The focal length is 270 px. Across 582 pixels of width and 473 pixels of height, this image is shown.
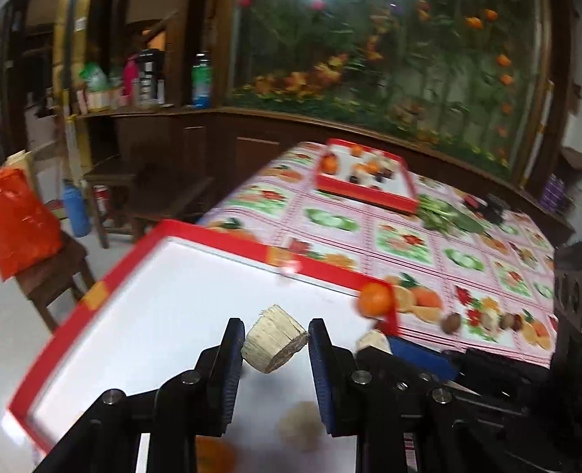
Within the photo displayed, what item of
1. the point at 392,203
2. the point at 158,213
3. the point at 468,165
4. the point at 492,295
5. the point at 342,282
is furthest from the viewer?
the point at 468,165

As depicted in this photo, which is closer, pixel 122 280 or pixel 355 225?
pixel 122 280

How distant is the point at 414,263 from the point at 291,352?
0.305 metres

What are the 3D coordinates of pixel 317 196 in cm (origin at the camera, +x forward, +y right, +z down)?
(48.0, 4.8, -7.2)

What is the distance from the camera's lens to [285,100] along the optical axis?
1.294 metres

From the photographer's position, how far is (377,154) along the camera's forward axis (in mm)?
658

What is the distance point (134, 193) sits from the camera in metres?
1.027

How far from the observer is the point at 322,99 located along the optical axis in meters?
1.279

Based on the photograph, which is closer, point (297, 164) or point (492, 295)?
point (492, 295)

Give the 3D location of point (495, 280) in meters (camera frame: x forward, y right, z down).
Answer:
(0.359, 0.351, 0.067)

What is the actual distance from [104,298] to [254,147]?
1.320 m

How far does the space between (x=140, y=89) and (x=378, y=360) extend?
183.4 centimetres

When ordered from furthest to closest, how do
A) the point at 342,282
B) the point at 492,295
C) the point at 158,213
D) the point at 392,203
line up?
the point at 158,213 → the point at 392,203 → the point at 492,295 → the point at 342,282

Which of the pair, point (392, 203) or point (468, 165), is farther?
point (468, 165)

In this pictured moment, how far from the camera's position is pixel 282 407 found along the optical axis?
16.5 centimetres

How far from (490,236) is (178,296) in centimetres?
62.1

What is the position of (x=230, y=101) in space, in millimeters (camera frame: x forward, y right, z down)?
(1340, -324, -751)

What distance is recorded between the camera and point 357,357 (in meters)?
0.146

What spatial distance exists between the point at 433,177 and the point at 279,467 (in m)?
1.454

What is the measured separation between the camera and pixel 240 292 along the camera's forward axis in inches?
10.05

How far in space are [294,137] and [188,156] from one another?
1.953 ft

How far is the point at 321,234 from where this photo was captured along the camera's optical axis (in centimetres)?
38.1

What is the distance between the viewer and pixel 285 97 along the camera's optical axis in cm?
128.7
